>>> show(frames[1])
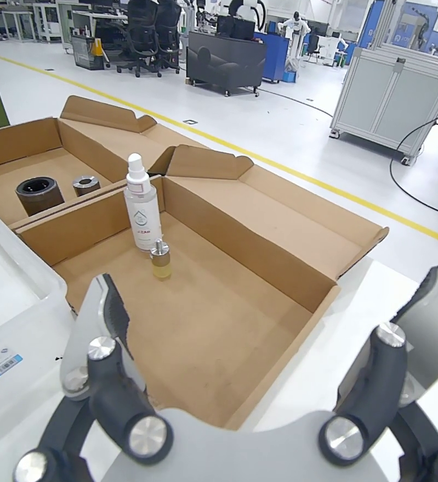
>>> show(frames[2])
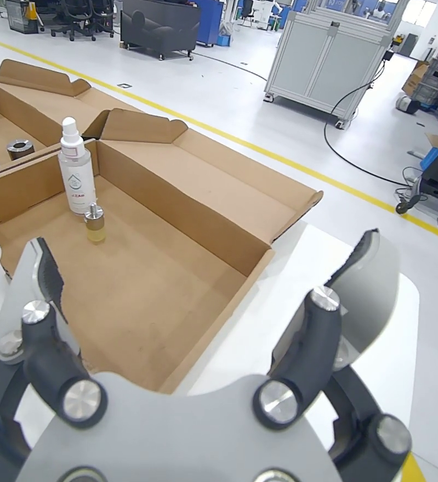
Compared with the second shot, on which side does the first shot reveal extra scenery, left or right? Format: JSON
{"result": "left"}
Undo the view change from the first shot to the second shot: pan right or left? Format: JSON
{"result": "left"}
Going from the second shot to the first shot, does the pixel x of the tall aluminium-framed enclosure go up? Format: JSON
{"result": "yes"}
